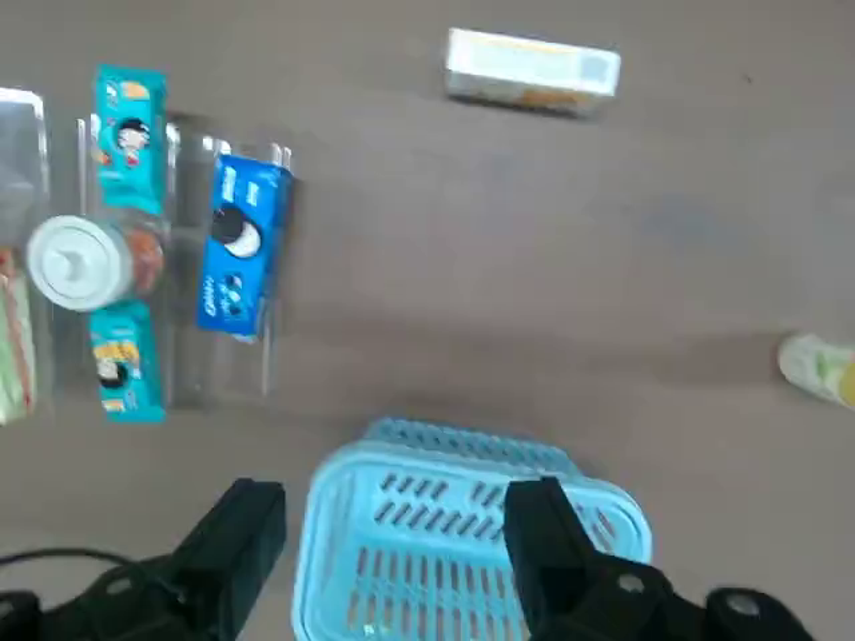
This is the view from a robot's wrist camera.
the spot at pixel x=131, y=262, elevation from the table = 155 mm
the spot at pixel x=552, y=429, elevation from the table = 0 mm
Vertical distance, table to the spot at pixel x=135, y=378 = 125 mm
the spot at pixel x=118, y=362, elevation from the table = 125 mm
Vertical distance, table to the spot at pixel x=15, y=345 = 166 mm
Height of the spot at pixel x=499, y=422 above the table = 0 mm
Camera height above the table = 605 mm
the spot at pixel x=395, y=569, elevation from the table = 43 mm
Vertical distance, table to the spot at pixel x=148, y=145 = 124 mm
